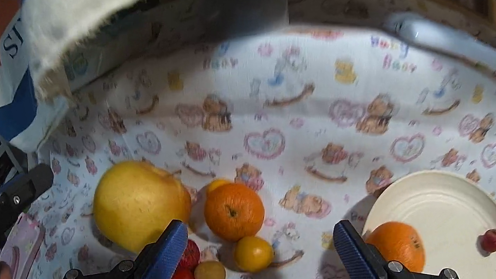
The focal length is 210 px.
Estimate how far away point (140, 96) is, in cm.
17.1
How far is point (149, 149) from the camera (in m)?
0.22
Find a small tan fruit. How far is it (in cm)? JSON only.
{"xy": [209, 273], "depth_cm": 13.9}
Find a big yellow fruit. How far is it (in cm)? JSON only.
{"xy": [140, 201], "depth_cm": 12.9}
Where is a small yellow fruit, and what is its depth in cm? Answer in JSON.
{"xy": [253, 253], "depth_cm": 14.4}
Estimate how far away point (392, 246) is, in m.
0.11
